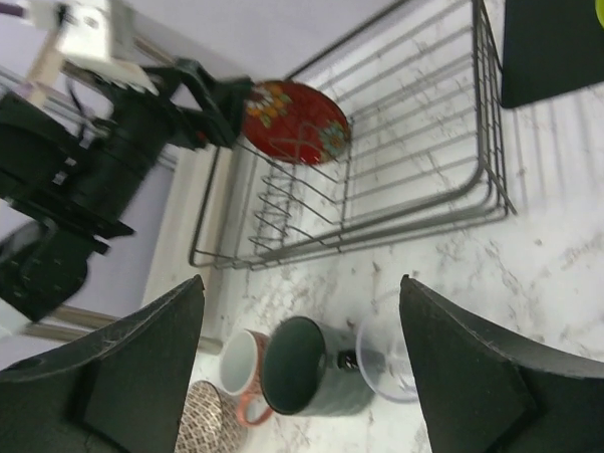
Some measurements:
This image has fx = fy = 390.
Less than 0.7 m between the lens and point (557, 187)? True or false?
true
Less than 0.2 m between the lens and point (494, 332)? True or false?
true
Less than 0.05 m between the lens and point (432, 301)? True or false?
false
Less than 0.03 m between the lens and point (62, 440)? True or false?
false
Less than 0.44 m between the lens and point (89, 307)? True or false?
false
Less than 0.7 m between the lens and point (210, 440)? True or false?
true
